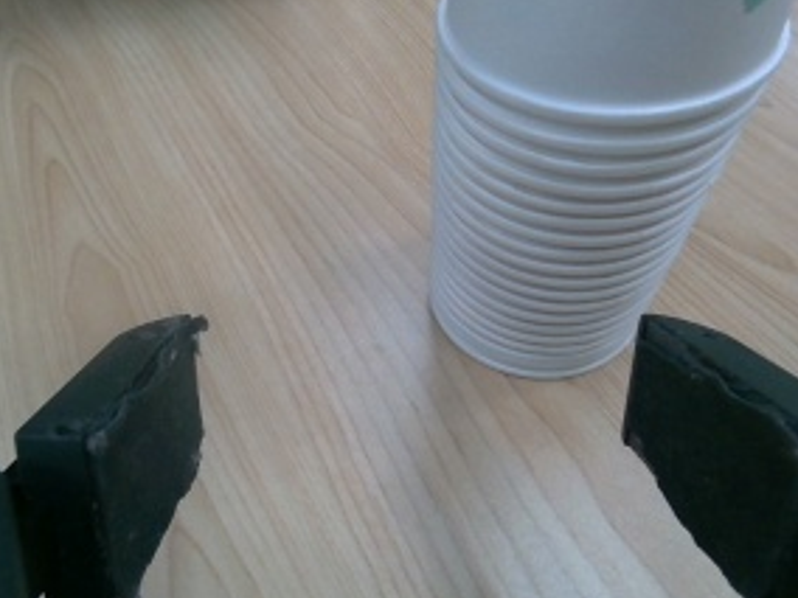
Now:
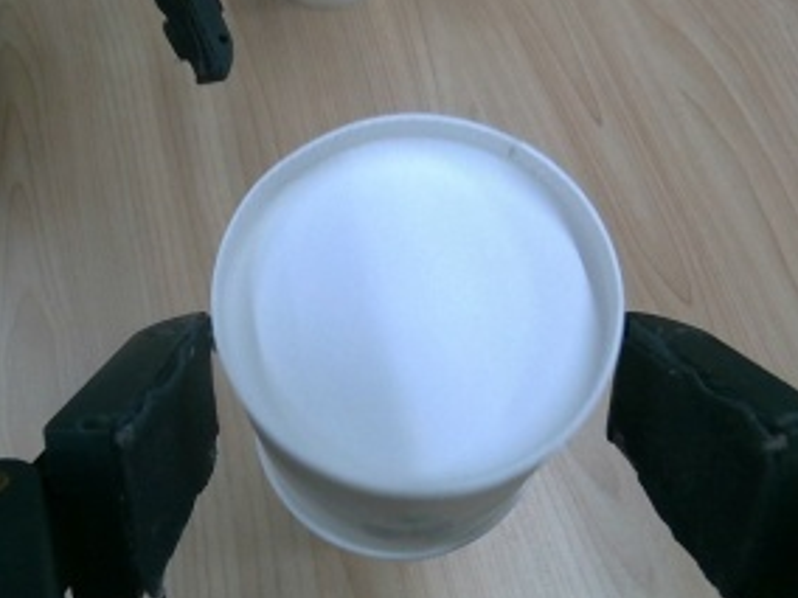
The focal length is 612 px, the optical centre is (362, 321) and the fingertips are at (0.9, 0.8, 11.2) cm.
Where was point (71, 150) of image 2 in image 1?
[103, 124]
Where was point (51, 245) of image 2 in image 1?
[100, 200]
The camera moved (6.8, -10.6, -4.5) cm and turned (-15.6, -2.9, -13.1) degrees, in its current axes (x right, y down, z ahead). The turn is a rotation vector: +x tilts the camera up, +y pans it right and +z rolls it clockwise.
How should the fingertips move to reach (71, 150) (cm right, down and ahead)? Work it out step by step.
Match in image 1: (103, 124)
Lens distortion: small
With the camera's turn undone = (103, 124) rotated by (15.6, 2.9, 13.1) degrees = (181, -137)
Disparity in y = -137 - 150 = -287 px
Pixels from centre = -137 - 321 = -458 px
Depth = (focal length × move down - pixels from centre × move ahead) / disparity = (612 × (-10.6) - (-458) × (-4.5)) / (-287) = (-6487.2 - 2061) / (-287) = -8548.2 / (-287) = 29.8 cm
Right of the camera = (x - centre x) × depth / focal length = (71 - 362) × 29.8 / 612 = -14.2 cm
Down from the camera = (y - centre y) × depth / focal length = (150 - 321) × 29.8 / 612 = -8.3 cm
From the fingertips = (right, down, depth) - fingertips = (-14.2, -8.3, 29.8) - (0.9, 0.8, 11.2) = (-15.1, -9.1, 18.6) cm
If I closed now, would that point be between the fingertips? no
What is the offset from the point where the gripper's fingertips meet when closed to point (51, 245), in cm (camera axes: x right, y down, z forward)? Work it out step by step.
Match in image 1: (100, 200)
Lens distortion: small
With the camera's turn undone = (100, 200) rotated by (15.6, 2.9, 13.1) degrees = (166, -43)
Disparity in y = -43 - 245 = -288 px
Pixels from centre = -43 - 321 = -364 px
Depth = (focal length × move down - pixels from centre × move ahead) / disparity = (612 × (-10.6) - (-364) × (-4.5)) / (-288) = (-6487.2 - 1638) / (-288) = -8125.2 / (-288) = 28.2 cm
Right of the camera = (x - centre x) × depth / focal length = (51 - 362) × 28.2 / 612 = -14.3 cm
Down from the camera = (y - centre y) × depth / focal length = (245 - 321) × 28.2 / 612 = -3.5 cm
From the fingertips = (right, down, depth) - fingertips = (-14.3, -3.5, 28.2) - (0.9, 0.8, 11.2) = (-15.2, -4.3, 17.0) cm
If I closed now, would that point be between the fingertips? no
